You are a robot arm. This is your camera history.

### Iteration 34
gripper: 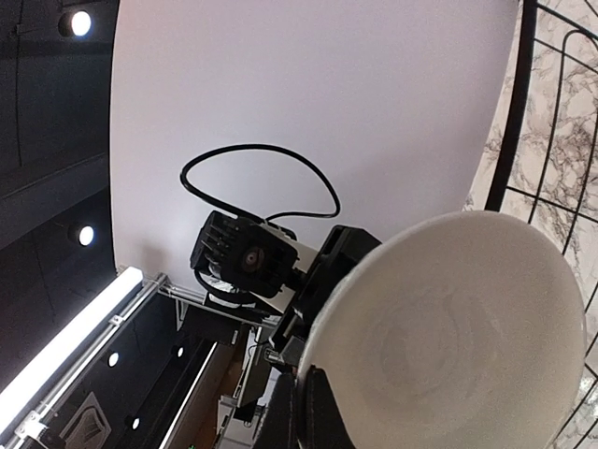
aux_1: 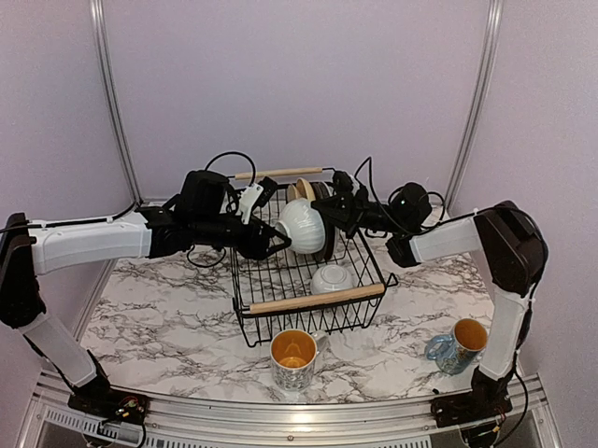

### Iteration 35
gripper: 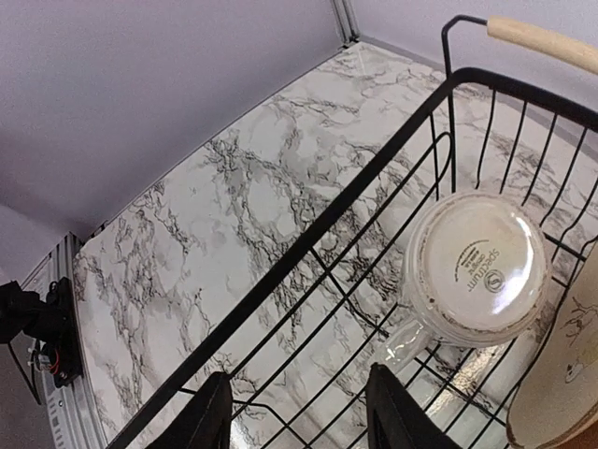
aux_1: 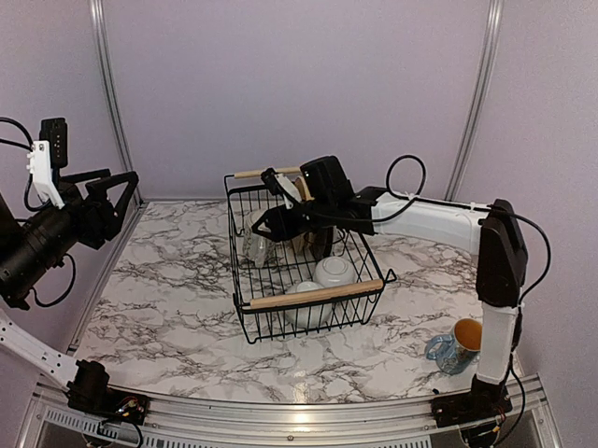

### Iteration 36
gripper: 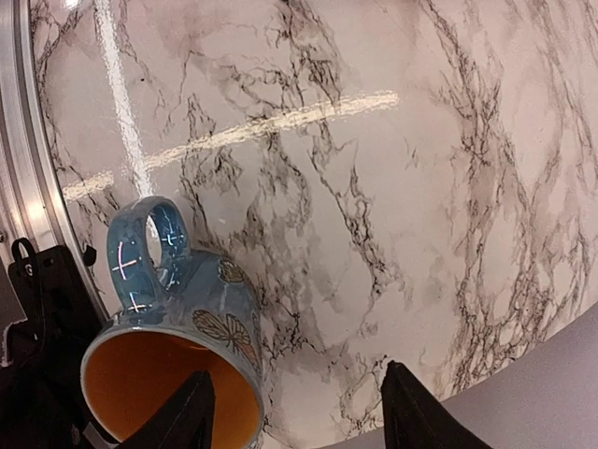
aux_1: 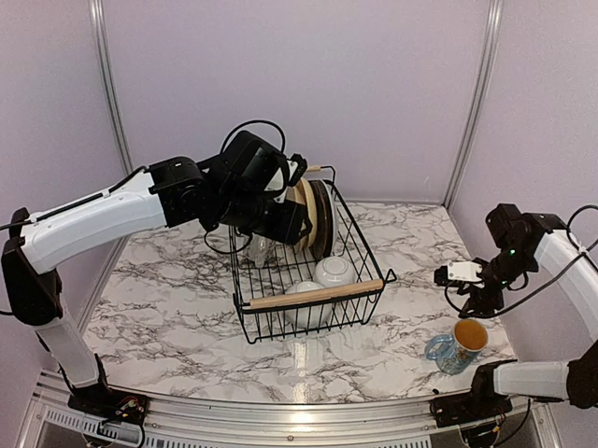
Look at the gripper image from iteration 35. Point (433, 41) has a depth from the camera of 44.1 centimetres.
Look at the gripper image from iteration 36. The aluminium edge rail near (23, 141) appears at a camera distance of 18.6 centimetres.
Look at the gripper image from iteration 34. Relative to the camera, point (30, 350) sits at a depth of 210.4 centimetres.
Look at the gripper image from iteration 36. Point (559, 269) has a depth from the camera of 27.0 centimetres.
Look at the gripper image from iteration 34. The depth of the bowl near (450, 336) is 11.9 centimetres.
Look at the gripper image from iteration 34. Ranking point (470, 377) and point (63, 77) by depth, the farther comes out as point (63, 77).
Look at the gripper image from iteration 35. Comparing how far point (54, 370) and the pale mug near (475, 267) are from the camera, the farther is point (54, 370).
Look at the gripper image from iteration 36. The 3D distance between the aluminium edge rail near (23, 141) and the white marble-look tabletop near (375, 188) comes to 27.6 centimetres.
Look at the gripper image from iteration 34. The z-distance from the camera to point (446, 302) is 11.6 centimetres.
